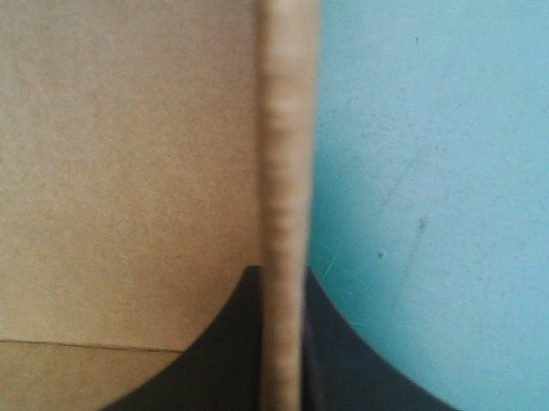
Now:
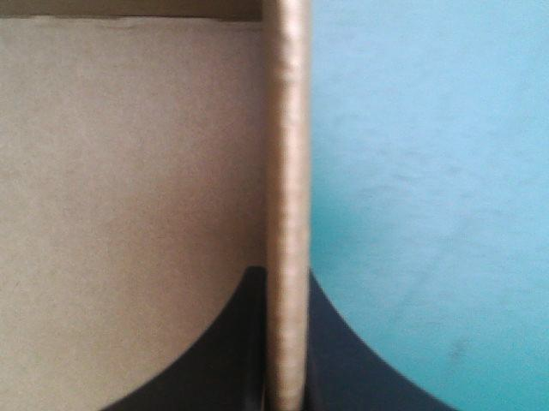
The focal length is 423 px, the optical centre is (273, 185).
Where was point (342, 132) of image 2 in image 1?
[360, 102]
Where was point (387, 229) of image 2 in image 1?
[382, 151]
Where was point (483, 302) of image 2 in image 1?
[435, 194]
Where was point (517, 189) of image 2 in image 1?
[453, 133]
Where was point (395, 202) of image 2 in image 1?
[386, 137]
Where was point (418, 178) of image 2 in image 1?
[399, 126]
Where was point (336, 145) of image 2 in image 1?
[357, 109]
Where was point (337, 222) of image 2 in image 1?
[356, 146]
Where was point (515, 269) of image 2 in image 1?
[454, 176]
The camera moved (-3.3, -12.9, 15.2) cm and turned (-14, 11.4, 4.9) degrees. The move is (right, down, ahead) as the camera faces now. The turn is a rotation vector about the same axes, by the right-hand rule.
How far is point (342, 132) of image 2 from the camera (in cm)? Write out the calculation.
Match in image 1: (360, 102)
Lens distortion: small
Without the rotation = (360, 102) rotated by (14, -11.4, -4.9) degrees = (265, -15)
Disparity in y = -15 − 132 = -147 px
Pixels from centre = -15 − 185 = -200 px
Depth = (focal length × move down − pixels from centre × move ahead) / disparity = (423 × (-12.9) − (-200) × 15.2) / (-147) = (-5456.7 − (-3040)) / (-147) = -2416.7 / (-147) = 16.4 cm
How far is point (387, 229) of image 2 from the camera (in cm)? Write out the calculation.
Match in image 1: (382, 151)
Lens distortion: small
Without the rotation = (382, 151) rotated by (14, -11.4, -4.9) degrees = (291, 39)
Disparity in y = 39 − 229 = -190 px
Pixels from centre = 39 − 185 = -146 px
Depth = (focal length × move down − pixels from centre × move ahead) / disparity = (423 × (-12.9) − (-146) × 15.2) / (-190) = (-5456.7 − (-2219.2)) / (-190) = -3237.5 / (-190) = 17.0 cm
